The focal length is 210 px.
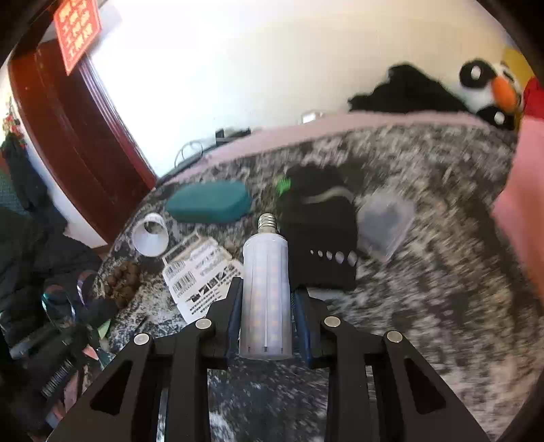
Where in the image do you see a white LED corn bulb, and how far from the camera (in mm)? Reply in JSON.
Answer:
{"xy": [266, 289], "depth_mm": 101}

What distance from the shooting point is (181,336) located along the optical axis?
6.8cm

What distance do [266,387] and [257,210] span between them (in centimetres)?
21.0

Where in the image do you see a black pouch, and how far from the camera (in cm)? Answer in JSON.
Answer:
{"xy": [319, 244], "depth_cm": 11.9}

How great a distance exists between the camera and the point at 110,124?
59.4 centimetres

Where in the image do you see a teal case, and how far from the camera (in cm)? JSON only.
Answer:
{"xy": [209, 202], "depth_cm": 27.8}

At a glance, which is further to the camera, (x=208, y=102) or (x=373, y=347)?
(x=208, y=102)

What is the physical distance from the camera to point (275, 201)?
0.28 m

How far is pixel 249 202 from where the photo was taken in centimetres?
28.2

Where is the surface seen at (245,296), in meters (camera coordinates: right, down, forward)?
(-0.011, 0.034, 0.103)

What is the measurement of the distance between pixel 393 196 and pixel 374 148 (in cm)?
12.4

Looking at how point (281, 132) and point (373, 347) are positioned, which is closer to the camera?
point (373, 347)

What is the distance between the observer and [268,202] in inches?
11.07

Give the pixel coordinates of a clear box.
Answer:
[386,224]

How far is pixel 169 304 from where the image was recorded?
0.21 meters

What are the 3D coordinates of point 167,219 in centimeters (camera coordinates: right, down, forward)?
(-18.4, -1.9, 35.3)

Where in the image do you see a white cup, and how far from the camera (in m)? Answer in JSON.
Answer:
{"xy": [151, 234], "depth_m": 0.300}

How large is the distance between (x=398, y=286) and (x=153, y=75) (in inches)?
31.86

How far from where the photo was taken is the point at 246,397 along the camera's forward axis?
12.3 centimetres

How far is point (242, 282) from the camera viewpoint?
0.370ft

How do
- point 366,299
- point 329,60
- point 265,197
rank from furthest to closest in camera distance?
point 329,60 → point 265,197 → point 366,299

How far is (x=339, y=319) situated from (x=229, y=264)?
0.15 m

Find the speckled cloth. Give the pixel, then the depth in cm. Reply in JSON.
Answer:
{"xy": [425, 306], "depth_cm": 12.3}
